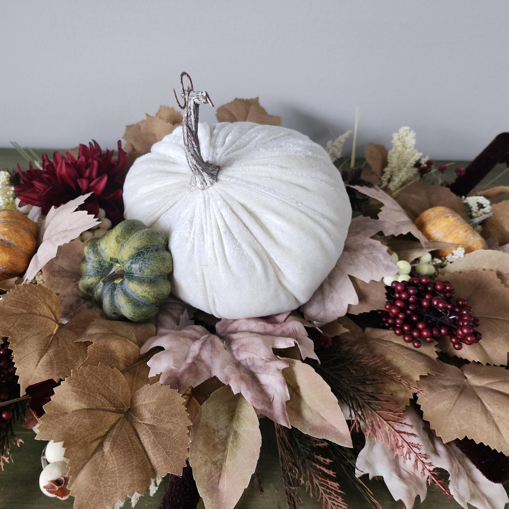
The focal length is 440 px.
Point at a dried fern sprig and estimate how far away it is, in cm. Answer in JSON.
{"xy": [376, 405], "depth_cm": 35.1}
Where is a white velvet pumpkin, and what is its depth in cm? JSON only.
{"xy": [244, 218], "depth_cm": 35.3}
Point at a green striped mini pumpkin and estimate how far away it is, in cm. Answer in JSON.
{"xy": [127, 271], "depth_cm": 36.1}
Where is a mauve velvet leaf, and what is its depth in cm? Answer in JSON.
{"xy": [232, 359], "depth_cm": 34.4}
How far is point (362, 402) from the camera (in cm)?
35.5
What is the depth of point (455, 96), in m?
0.512
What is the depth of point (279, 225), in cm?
35.0
